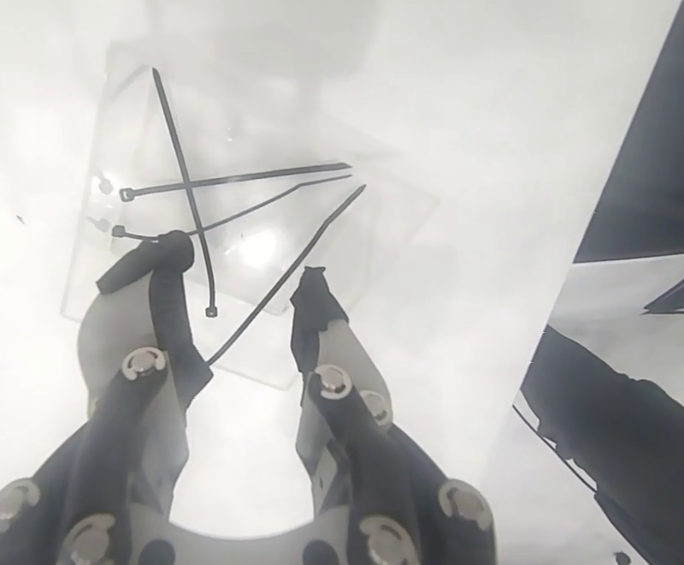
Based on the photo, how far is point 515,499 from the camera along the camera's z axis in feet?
5.86

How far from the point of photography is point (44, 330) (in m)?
0.17

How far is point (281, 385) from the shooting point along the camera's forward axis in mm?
218

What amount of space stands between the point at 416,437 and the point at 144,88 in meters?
0.24

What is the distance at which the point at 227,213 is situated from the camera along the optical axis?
0.496ft

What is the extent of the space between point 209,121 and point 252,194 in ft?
0.10

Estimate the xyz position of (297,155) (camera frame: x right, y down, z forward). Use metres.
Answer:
(-0.019, -0.047, 0.143)

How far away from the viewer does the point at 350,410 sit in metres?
0.09

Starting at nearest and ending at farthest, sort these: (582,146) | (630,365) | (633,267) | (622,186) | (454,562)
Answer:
(454,562) → (582,146) → (622,186) → (633,267) → (630,365)

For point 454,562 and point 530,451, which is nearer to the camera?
point 454,562

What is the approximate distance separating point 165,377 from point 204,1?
0.367 feet

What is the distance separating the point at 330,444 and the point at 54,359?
0.19 metres

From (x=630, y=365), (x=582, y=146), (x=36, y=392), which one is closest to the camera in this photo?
(x=582, y=146)

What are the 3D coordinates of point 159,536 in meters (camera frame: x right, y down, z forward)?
(-0.030, 0.041, 0.055)

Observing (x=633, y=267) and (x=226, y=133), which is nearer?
(x=226, y=133)

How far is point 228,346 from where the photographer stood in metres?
0.19

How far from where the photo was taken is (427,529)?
0.07 metres

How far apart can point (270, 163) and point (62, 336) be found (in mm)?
147

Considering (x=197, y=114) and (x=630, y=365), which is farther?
(x=630, y=365)

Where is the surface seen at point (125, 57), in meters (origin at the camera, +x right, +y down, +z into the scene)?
(-0.072, -0.075, 0.113)

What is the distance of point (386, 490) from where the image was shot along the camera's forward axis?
7.2 cm

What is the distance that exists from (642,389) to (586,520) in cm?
160.9

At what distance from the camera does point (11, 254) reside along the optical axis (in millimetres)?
144
